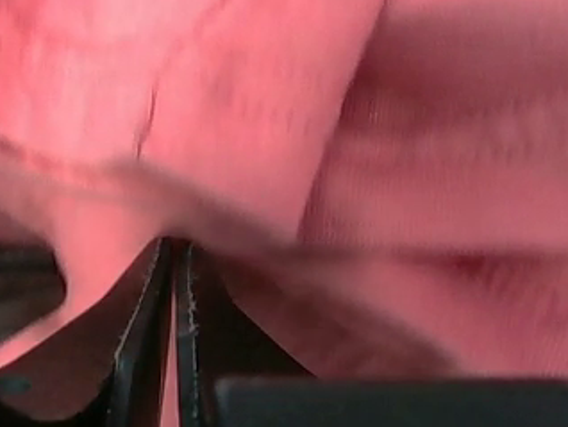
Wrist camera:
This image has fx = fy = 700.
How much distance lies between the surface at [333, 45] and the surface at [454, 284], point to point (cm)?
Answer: Somewhere around 4.2 cm.
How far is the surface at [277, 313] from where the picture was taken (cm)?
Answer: Approximately 13.1 cm.
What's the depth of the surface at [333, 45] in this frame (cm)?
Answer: I'd estimate 10.1 cm.
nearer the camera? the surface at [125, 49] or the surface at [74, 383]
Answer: The surface at [74, 383] sits closer.
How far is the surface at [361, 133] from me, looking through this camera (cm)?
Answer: The depth is 11.2 cm.
